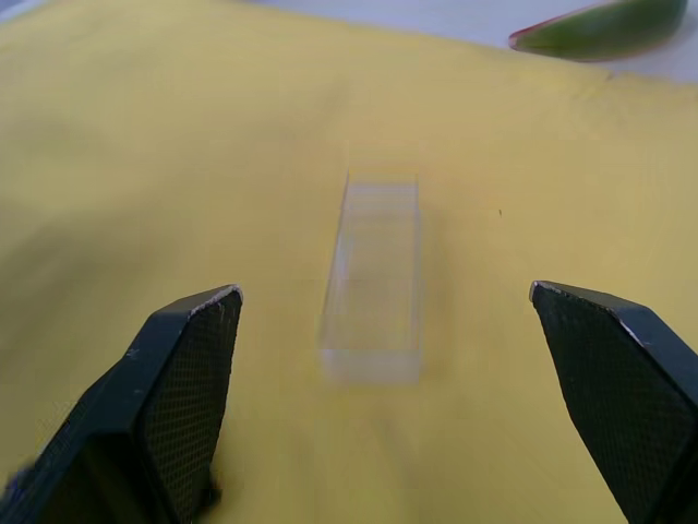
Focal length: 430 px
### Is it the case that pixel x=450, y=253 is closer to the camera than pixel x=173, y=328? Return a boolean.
False

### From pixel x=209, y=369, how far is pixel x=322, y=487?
Roughly 8.4 cm.

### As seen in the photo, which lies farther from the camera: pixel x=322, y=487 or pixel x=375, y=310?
Pixel x=375, y=310 is more distant.

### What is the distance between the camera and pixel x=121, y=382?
Around 6.1 cm.

